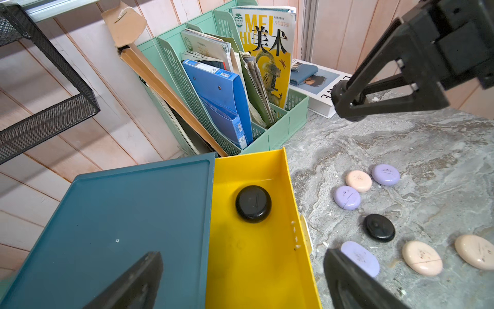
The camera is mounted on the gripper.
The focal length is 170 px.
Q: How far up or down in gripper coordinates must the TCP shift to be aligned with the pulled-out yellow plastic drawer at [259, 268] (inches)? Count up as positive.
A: -4.1
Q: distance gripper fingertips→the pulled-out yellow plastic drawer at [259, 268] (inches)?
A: 4.7
